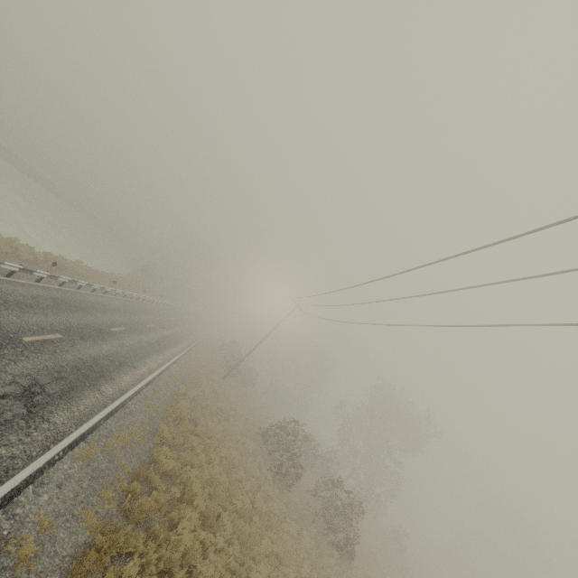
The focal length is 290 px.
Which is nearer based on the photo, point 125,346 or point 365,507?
point 125,346

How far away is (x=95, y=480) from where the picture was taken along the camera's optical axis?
779 cm

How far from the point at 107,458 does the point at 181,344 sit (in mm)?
21486

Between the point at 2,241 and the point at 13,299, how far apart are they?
5501mm

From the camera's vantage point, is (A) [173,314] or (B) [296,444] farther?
(A) [173,314]

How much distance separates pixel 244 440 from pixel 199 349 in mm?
18764

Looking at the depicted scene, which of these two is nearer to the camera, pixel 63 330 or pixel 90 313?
pixel 63 330

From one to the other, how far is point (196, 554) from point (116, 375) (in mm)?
7995

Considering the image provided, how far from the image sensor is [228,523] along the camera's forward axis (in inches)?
408

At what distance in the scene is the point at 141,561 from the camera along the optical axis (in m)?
6.73

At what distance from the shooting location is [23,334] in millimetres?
9977

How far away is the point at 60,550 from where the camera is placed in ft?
19.0

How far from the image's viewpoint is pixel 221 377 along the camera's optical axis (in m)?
32.1

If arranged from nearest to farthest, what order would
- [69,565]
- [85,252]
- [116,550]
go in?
[69,565]
[116,550]
[85,252]

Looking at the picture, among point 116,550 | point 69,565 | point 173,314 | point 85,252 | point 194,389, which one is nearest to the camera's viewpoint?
point 69,565

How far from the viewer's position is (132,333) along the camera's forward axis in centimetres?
1950

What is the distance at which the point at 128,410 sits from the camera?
1191cm

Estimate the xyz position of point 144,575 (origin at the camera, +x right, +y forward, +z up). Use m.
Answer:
(-3.18, 6.38, -6.33)

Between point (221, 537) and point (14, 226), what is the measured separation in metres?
25.5

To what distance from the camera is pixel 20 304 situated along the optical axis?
37.7 ft

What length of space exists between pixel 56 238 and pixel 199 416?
2426 centimetres
